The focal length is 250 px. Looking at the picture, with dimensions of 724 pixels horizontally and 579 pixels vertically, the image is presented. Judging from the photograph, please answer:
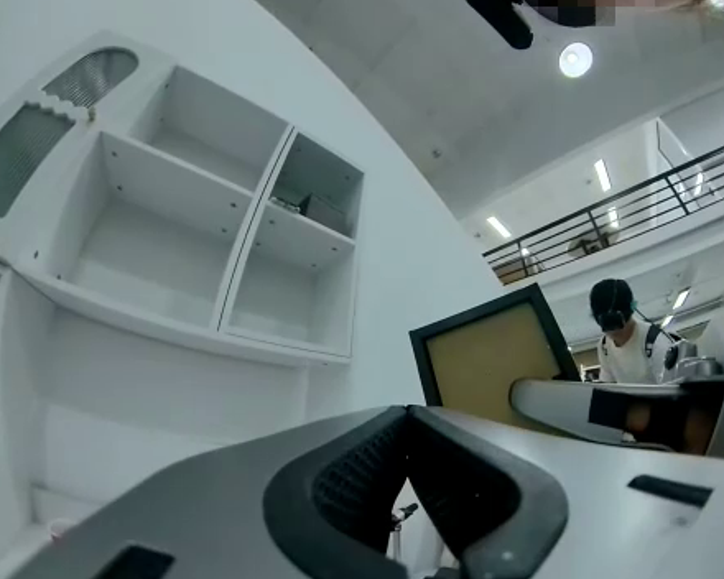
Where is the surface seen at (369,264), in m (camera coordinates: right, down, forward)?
(0.032, -0.117, 1.135)

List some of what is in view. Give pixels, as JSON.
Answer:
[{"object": "shelf", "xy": [178, 216]}]

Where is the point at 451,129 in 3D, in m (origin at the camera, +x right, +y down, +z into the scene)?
(1.016, -1.956, 2.548)

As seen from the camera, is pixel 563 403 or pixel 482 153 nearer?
pixel 563 403

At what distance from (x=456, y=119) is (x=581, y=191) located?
6.949ft

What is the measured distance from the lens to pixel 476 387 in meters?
0.16

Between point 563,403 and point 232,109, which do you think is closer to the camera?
point 563,403

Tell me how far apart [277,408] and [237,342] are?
12.65 inches

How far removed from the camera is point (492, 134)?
2.45 meters

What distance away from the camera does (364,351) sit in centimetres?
95.9

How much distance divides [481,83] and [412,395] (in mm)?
3004

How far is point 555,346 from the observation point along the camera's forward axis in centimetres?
13.9

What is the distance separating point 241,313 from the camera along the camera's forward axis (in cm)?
71.7

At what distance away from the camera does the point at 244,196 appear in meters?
0.58

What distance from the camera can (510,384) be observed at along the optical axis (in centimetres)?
15.0

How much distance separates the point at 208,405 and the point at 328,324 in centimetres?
39.1

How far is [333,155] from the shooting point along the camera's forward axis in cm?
79.5

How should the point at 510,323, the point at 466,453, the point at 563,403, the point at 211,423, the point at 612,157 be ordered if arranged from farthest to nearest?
1. the point at 612,157
2. the point at 211,423
3. the point at 510,323
4. the point at 563,403
5. the point at 466,453
